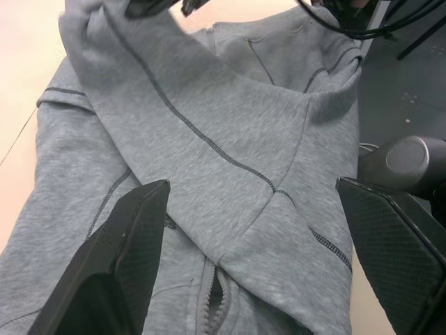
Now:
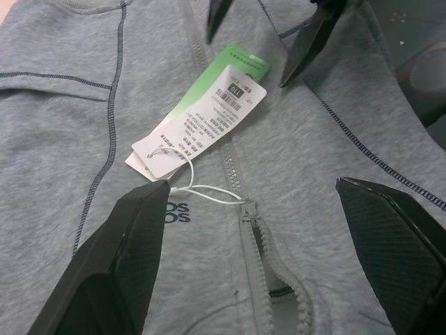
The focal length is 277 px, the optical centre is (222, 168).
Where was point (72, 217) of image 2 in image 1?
[91, 207]
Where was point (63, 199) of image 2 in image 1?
[88, 192]
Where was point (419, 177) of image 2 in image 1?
hidden
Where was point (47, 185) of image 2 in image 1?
[78, 179]
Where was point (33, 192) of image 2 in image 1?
[68, 182]
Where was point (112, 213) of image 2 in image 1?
on the gripper
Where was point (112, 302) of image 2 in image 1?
on the gripper
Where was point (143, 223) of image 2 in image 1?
on the gripper
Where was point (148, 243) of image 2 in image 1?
on the gripper
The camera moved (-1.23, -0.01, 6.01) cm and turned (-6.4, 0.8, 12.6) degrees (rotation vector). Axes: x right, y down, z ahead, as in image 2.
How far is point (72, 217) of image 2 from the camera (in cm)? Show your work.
Same point in image 1: (91, 207)
Lens distortion: small
Without the rotation = (91, 207) rotated by (6.4, -0.8, -12.6) degrees = (97, 204)
Shift in x = 97 - 72 = 25 px
Pixels from centre = 97 - 222 = -125 px
Depth = (focal length * move right - pixels from centre * move ahead) / shift = (277 * (-1.23) - (-125) * 6.01) / 25 = (-340.71 - (-751.25)) / 25 = 410.54 / 25 = 16.4 cm
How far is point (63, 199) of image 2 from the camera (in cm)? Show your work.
Same point in image 1: (88, 192)
Lens distortion: small
Without the rotation = (88, 192) rotated by (6.4, -0.8, -12.6) degrees = (90, 190)
Shift in x = 90 - 63 = 27 px
Pixels from centre = 90 - 222 = -132 px
Depth = (focal length * move right - pixels from centre * move ahead) / shift = (277 * (-1.23) - (-132) * 6.01) / 27 = (-340.71 - (-793.32)) / 27 = 452.61 / 27 = 16.8 cm
